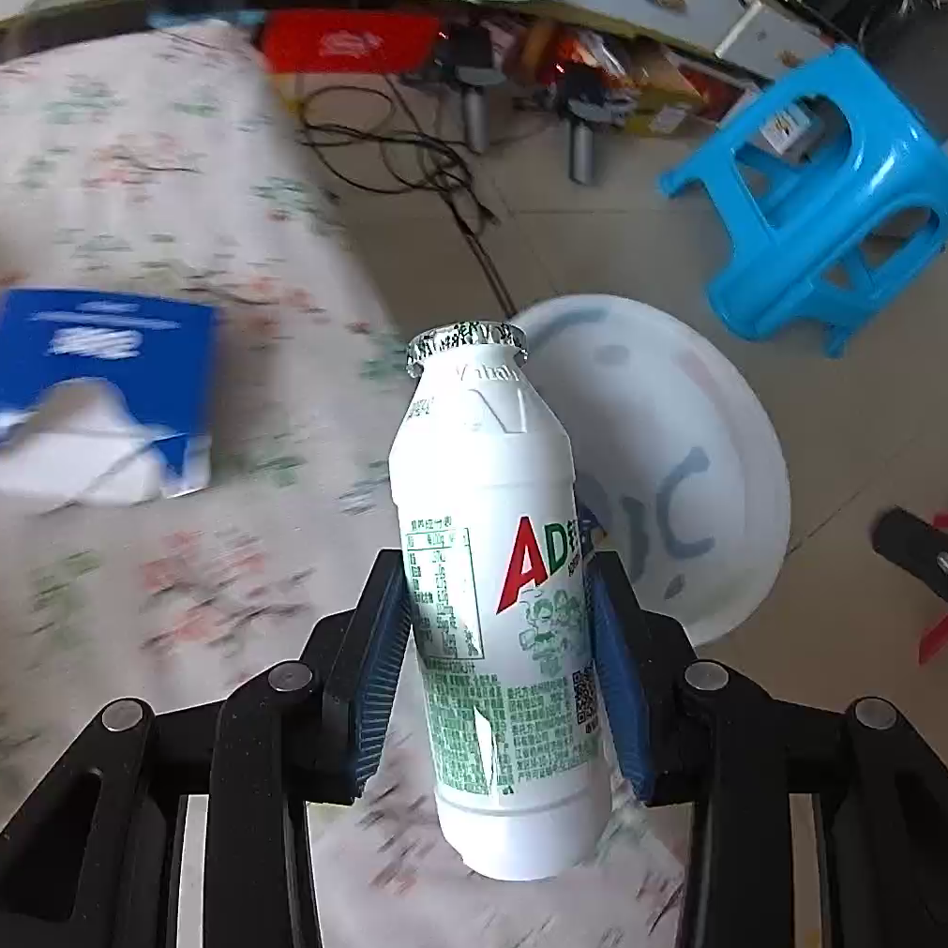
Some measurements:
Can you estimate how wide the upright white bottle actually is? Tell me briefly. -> 3.2 cm
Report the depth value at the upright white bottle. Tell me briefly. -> 9.6 cm.
